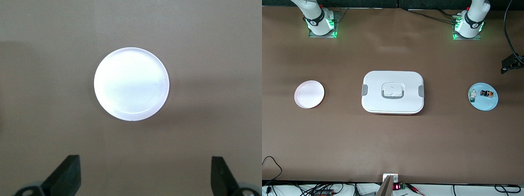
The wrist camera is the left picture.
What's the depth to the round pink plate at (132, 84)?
Roughly 564 millimeters.
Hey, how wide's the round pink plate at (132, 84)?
Roughly 185 millimeters.
